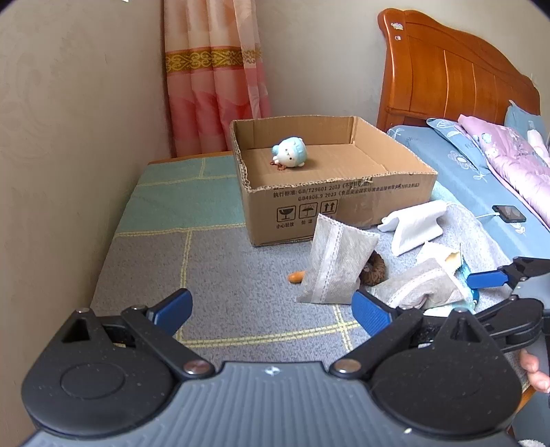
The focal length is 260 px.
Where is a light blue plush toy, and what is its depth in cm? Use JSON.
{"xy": [289, 154], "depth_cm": 36.8}
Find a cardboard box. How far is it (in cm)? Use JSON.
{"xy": [337, 186], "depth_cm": 25.3}
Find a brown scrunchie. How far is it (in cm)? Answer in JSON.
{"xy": [373, 273], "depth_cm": 23.9}
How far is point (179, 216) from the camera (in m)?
0.327
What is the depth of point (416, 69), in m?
0.866
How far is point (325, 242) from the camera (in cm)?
23.5
